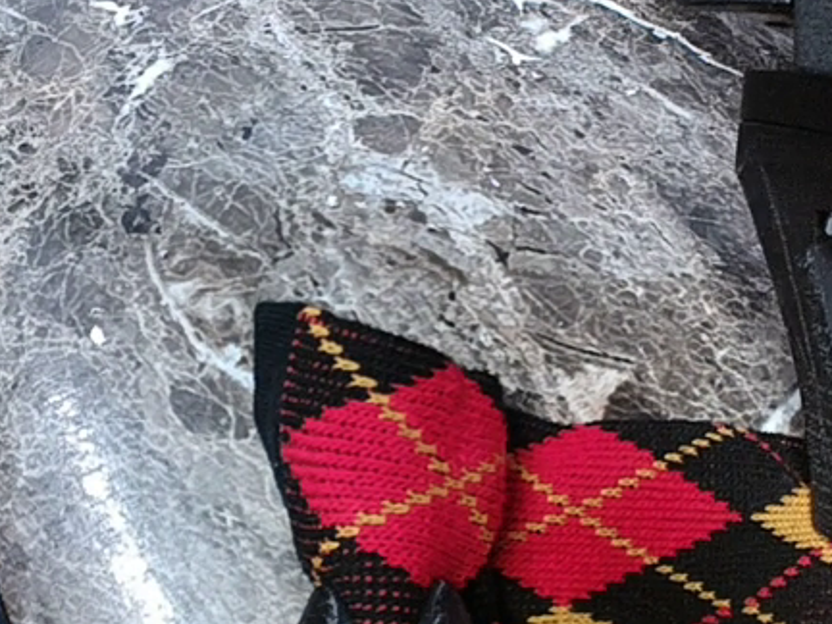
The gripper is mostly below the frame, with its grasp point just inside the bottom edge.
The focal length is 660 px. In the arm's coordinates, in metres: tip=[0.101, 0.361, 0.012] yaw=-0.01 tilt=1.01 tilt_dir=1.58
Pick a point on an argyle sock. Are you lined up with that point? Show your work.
Argyle sock: at (650, 569)
Where the gripper would land if lowered vertically: (386, 619)
Gap right in the picture ~ 0.045 m
Gap up in the picture ~ 0.005 m
Picture right, in the arm's axes = (cos(yaw), sin(yaw)) = (cos(-0.01), sin(-0.01)) = (1.000, -0.010)
Picture up, in the arm's axes = (-sin(yaw), cos(yaw)) = (0.010, 1.000)
Move = gap right * picture right + gap up * picture up = 0.045 * (1.000, -0.010) + 0.005 * (0.010, 1.000) = (0.045, 0.005) m
Goal = tip + move = (0.101, 0.361) + (0.045, 0.005) = (0.146, 0.366) m
Length of the move = sqrt(0.045**2 + 0.005**2) = 0.045 m
Lined up (within 0.02 m)? 0.045 >= 0.02, so no
